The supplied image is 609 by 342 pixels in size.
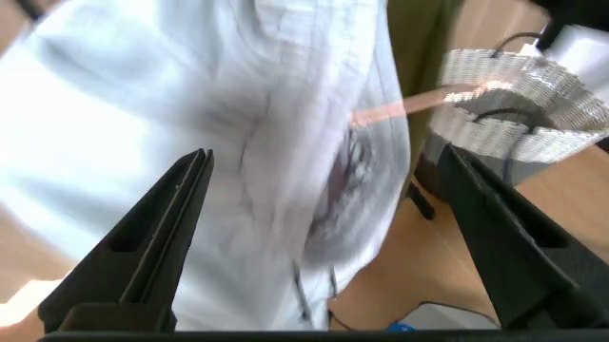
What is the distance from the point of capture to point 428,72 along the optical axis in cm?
48.6

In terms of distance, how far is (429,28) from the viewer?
43.0 cm

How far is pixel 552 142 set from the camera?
2.486 ft

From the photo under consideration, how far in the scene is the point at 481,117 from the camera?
2.627 ft

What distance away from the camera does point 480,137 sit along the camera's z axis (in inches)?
33.41

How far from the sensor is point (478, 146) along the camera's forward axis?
877mm

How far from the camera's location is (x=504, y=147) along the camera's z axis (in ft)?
2.774

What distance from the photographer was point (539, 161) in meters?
0.851

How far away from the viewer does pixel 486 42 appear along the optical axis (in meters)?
1.178
